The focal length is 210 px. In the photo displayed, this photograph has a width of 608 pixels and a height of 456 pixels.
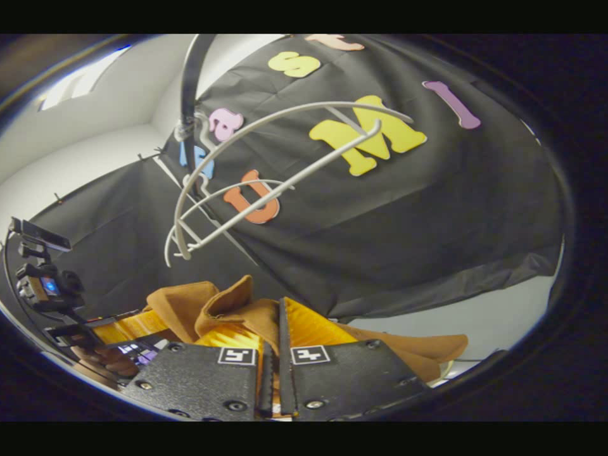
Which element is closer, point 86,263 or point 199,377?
point 199,377

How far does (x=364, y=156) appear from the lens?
0.823 meters

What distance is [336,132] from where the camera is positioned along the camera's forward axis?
32.11 inches

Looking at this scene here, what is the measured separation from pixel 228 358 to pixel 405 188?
913 mm

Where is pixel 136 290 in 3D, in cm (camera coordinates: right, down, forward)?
(-111.5, 46.1, 100.7)

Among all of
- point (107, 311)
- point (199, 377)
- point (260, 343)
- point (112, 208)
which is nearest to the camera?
point (199, 377)

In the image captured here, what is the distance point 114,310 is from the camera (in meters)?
0.796

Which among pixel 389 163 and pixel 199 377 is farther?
pixel 389 163

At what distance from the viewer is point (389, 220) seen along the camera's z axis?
0.932 metres

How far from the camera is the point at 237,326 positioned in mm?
98

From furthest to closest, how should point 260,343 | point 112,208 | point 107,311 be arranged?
1. point 112,208
2. point 107,311
3. point 260,343

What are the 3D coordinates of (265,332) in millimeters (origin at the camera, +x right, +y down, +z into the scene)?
(-18, 61, 94)

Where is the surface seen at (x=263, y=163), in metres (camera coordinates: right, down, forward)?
(-0.221, -0.429, 1.148)

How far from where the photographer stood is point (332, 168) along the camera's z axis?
0.942 m

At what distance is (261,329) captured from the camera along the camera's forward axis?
0.313ft

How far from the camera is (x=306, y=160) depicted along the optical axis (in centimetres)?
98.7

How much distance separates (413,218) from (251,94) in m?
1.055

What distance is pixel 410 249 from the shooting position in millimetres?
941

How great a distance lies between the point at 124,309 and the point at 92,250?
21.79 inches

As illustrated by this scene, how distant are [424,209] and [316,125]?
24.54 inches

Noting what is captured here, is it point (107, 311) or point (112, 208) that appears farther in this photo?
point (112, 208)

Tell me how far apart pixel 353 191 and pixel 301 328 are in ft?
3.023

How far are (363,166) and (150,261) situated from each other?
1392 millimetres
